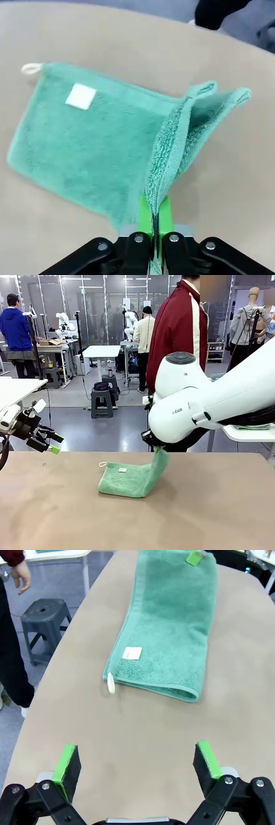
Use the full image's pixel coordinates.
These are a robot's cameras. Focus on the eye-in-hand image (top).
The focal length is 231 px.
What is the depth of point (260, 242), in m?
0.310
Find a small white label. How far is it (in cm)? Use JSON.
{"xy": [80, 95], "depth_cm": 29.8}
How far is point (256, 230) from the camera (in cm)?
30.9
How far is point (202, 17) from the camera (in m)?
0.962
